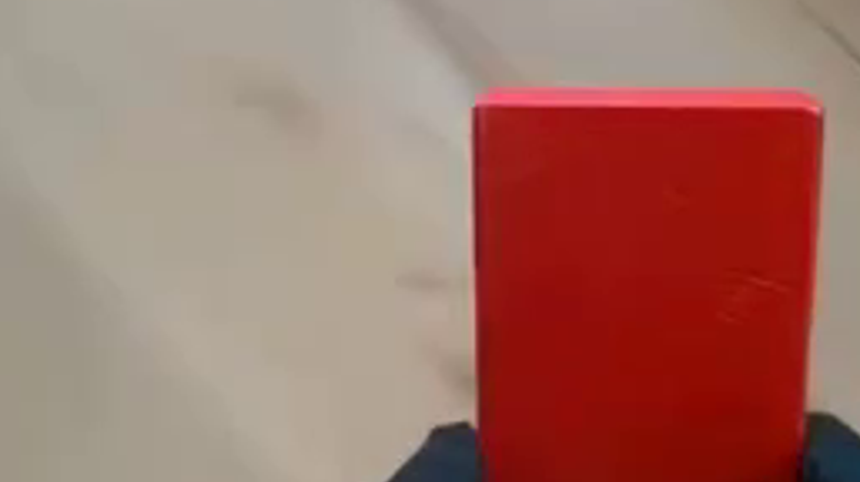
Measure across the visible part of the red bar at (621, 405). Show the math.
Real size: about 2.8 cm
Edge pixels: (480, 405), (801, 405)
Size in pixels = 801 - 480 = 321 px
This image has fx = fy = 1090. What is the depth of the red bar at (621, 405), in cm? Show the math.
Distance from the camera = focal length * real size / size in pixels = 1090 * 2.8 / 321 = 9.5 cm
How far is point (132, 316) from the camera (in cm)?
22.8
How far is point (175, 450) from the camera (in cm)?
23.0
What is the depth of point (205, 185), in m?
0.222
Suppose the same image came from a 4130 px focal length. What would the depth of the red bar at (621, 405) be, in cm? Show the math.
Distance from the camera = focal length * real size / size in pixels = 4130 * 2.8 / 321 = 36.0 cm
